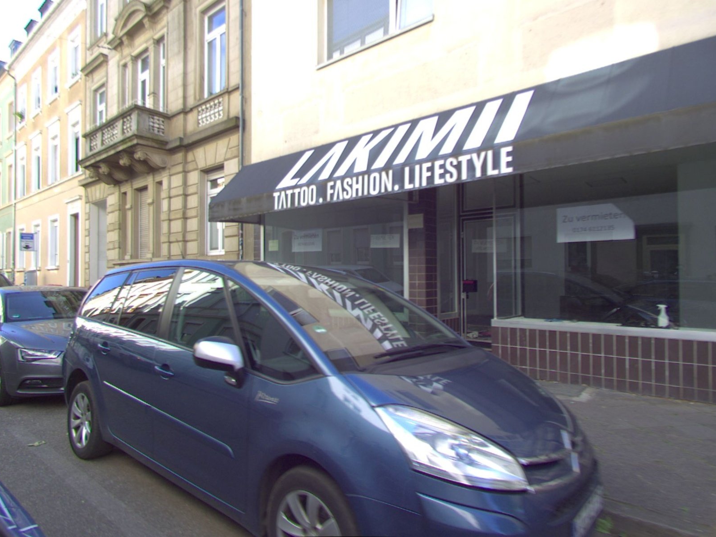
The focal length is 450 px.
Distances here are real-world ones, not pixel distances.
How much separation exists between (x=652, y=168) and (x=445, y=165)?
5.00 metres

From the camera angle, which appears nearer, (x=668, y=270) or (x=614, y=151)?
(x=614, y=151)

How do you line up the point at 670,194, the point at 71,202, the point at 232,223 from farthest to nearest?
the point at 71,202
the point at 670,194
the point at 232,223

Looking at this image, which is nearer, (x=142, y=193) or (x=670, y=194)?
(x=670, y=194)

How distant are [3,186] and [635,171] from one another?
94.3 ft

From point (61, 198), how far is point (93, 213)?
324 centimetres

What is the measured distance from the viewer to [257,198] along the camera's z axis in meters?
7.48

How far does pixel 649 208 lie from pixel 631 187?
1829 millimetres

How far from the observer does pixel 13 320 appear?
574 centimetres

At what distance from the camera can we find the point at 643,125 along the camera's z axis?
4.08 m

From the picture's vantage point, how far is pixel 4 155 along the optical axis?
77.5 feet

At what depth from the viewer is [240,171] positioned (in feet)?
28.8

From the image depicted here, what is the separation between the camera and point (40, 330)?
5.26m

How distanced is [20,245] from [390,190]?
23.4 metres

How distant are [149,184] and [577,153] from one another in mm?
11224

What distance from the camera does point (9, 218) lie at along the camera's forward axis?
2291 centimetres

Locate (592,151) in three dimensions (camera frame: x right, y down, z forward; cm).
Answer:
(223, -109, 430)

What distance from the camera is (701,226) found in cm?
733

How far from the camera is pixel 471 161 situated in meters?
5.08

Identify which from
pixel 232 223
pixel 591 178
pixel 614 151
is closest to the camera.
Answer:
pixel 614 151

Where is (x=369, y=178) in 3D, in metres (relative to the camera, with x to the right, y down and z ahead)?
(0.16, -1.17, 5.96)

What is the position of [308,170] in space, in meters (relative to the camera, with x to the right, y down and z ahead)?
(-0.80, -1.53, 7.13)

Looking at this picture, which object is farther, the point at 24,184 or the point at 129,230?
the point at 24,184
